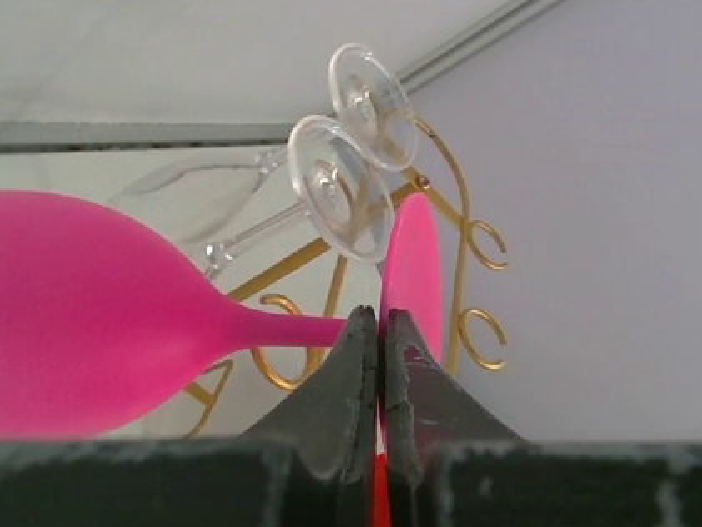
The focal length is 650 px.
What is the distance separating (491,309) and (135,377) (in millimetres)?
813

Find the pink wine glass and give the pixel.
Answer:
(22, 309)

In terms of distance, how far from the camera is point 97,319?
134mm

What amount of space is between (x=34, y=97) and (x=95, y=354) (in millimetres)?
505

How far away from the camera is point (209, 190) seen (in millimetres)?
732

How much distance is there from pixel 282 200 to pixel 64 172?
292mm

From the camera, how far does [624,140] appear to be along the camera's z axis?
779 millimetres

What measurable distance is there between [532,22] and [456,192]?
24.6 cm

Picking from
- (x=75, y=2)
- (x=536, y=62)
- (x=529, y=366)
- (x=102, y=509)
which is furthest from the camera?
(x=529, y=366)

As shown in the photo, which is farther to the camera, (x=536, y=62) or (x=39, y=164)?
(x=536, y=62)

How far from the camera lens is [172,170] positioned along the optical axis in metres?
0.697

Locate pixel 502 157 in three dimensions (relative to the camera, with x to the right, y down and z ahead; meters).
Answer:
(0.206, -0.143, 0.863)

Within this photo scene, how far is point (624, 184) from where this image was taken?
0.789 metres

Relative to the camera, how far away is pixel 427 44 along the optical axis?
836 mm

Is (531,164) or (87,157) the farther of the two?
(531,164)

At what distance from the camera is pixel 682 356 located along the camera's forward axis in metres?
0.788

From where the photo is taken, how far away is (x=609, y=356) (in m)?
0.836

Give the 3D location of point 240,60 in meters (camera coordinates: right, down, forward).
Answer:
(-0.111, -0.206, 0.659)
